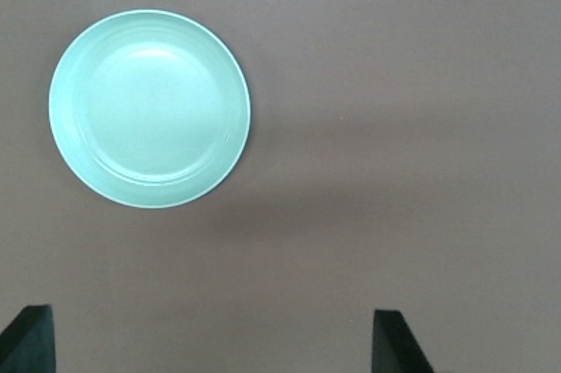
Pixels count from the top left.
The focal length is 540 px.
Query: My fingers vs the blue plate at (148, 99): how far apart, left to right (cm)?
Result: Left 9.2 centimeters.
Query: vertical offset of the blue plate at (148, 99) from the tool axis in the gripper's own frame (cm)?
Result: Up 3.9 centimeters.
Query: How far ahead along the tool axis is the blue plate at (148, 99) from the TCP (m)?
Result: 0.396 meters.
